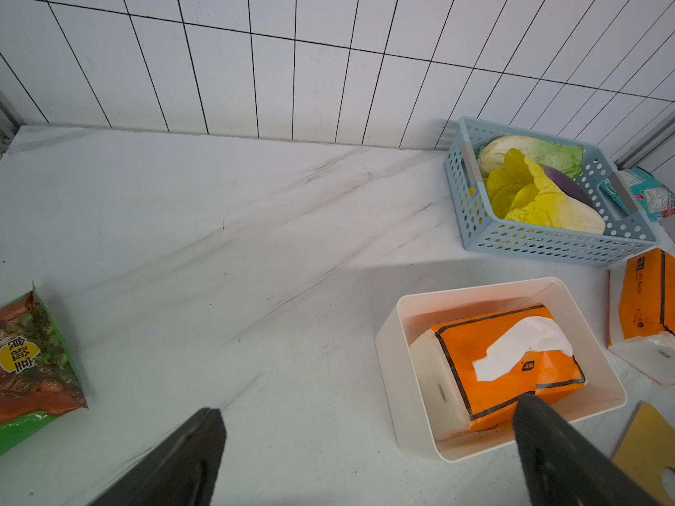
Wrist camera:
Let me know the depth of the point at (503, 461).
Maybe 0.304 m.

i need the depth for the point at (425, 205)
I'd say 0.473 m.

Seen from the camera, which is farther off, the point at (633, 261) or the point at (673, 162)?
The point at (673, 162), by depth.

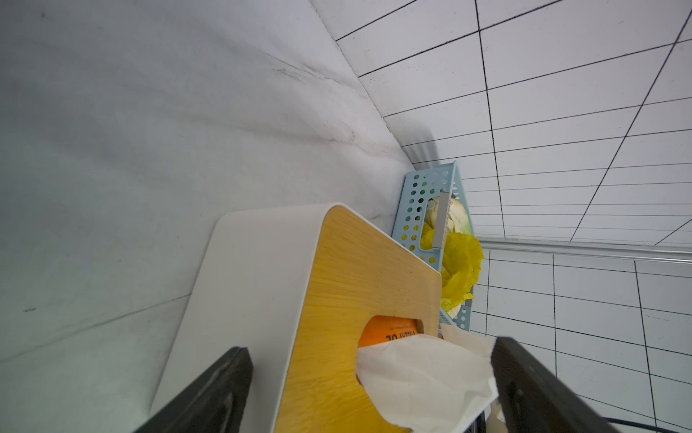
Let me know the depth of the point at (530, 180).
Maybe 0.472 m.

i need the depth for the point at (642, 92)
I'd say 0.276 m.

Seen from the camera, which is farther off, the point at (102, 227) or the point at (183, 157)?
The point at (183, 157), by depth.

